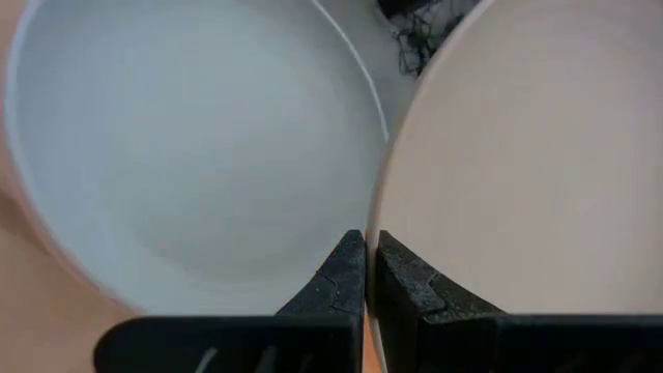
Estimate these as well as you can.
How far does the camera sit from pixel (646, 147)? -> 14.7 cm
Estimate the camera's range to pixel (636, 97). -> 14.1 cm
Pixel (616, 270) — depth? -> 15.3 cm
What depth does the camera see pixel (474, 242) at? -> 13.1 cm
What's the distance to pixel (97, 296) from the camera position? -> 17.2 cm
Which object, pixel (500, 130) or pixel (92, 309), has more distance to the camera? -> Pixel (92, 309)
